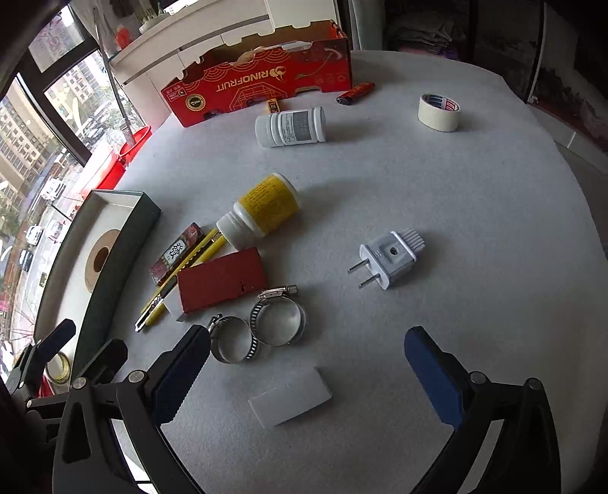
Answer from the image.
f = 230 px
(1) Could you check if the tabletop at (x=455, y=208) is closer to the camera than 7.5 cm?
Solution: nope
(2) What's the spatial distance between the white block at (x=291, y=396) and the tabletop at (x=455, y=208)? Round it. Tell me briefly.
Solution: roughly 19 cm
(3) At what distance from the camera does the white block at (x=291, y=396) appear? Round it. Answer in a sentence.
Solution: The camera is 13 cm from the white block at (x=291, y=396).
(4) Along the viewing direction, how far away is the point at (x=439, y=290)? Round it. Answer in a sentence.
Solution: I'd estimate 15 cm.
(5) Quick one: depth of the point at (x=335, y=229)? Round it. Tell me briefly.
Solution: Around 18 cm.
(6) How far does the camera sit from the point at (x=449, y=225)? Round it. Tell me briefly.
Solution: 16 cm.
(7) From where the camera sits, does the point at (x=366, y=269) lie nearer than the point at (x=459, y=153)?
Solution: yep
